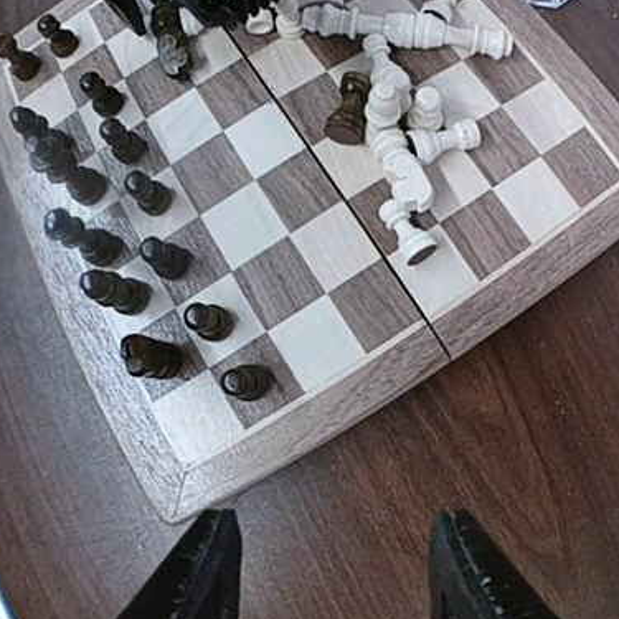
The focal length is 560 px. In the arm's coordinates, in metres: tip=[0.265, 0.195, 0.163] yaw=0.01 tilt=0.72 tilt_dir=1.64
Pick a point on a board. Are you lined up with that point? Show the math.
Board: pixel (352, 326)
Going straight down, the gripper lands at: (354, 462)
Gap right in the picture ≈ 0.002 m
Gap up in the picture ≈ 0.059 m
Picture right, in the arm's axes = (cos(yaw), sin(yaw)) = (cos(0.01), sin(0.01)) = (1.000, 0.010)
Picture up, in the arm's axes = (-sin(yaw), cos(yaw)) = (-0.010, 1.000)
Move = gap right × picture right + gap up × picture up = 0.002 × (1.000, 0.010) + 0.059 × (-0.010, 1.000) = (0.001, 0.059) m
Goal = tip + move = (0.265, 0.195) + (0.001, 0.059) = (0.266, 0.254) m
Length of the move = √(0.001² + 0.059²) = 0.059 m
Lined up (within 0.02 m)? 0.059 ≥ 0.02, so no
